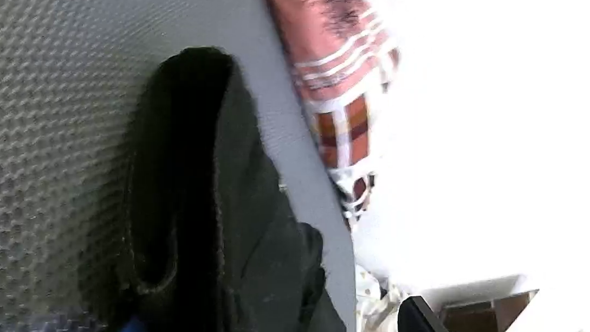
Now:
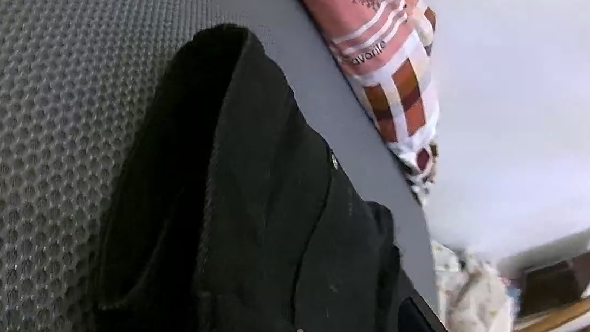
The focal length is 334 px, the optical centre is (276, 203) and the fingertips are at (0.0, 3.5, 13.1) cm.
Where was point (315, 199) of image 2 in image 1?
[262, 217]
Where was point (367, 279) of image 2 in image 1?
[294, 295]
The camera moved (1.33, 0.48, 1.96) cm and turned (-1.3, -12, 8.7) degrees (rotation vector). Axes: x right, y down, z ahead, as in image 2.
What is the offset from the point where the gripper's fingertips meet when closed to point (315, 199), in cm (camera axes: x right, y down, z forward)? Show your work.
Same point in image 1: (262, 217)
Lens distortion: small
Corrected for the turn = (262, 217) rotated by (1.3, 12, -8.7) degrees = (334, 206)
Shift in x = 334 - 315 = 19 px
Pixels from centre = 334 - 276 = 58 px
Depth = (focal length × move right - pixels from centre × move ahead) / shift = (334 × 1.33 - 58 × 1.96) / 19 = (444.22 - 113.68) / 19 = 330.54 / 19 = 17.4 cm
Right of the camera = (x - centre x) × depth / focal length = (315 - 276) × 17.4 / 334 = 2.0 cm
Down from the camera = (y - centre y) × depth / focal length = (199 - 203) × 17.4 / 334 = -0.2 cm
From the fingertips = (right, down, depth) - fingertips = (2.0, -0.2, 17.4) - (0.0, 3.5, 13.1) = (2.0, -3.7, 4.3) cm
Between the fingers? no
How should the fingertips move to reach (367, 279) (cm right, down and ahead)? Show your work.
Same point in image 1: (294, 295)
Lens distortion: too large to triangulate
Depth by eye ≈ 27.3 cm
Right of the camera ≈ 7.8 cm
Down from the camera ≈ 6.5 cm
From the fingertips = (right, down, depth) - fingertips = (7.8, 6.5, 27.3) - (0.0, 3.5, 13.1) = (7.8, 3.0, 14.2) cm
Between the fingers? no
